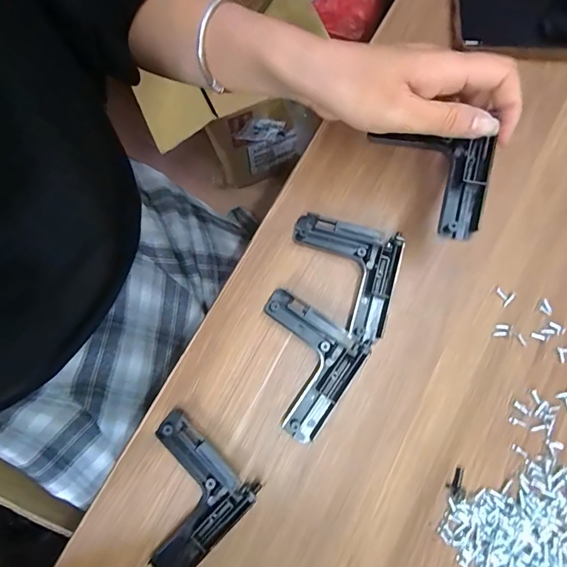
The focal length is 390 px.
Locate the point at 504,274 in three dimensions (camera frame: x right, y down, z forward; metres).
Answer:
(0.155, -0.006, 0.278)

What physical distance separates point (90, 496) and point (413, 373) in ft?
1.32

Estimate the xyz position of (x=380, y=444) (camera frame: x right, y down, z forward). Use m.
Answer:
(0.064, 0.107, 0.261)

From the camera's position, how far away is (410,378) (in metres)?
0.27

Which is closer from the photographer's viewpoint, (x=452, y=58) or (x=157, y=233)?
(x=452, y=58)

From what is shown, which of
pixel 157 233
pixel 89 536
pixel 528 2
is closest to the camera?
pixel 89 536

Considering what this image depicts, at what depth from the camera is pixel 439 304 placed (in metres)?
0.27

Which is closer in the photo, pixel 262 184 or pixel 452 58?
pixel 452 58

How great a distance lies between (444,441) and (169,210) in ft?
1.18

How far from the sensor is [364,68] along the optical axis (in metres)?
0.21

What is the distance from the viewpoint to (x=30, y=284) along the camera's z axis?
233mm

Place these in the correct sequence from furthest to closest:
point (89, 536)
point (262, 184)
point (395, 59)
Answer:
point (262, 184) > point (89, 536) > point (395, 59)

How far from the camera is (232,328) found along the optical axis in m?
0.27

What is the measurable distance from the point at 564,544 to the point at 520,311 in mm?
147

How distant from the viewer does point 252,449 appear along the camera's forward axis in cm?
25.6

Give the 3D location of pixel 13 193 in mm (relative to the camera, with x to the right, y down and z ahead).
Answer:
(-144, -48, 208)

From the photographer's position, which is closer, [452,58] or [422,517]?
[452,58]

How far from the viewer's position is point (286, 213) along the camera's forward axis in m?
0.29

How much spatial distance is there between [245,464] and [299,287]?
12.1cm

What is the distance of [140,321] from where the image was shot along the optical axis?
1.339 feet

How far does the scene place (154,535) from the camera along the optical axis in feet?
0.81

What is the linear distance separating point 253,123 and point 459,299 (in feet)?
2.07

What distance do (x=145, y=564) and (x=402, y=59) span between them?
328 mm
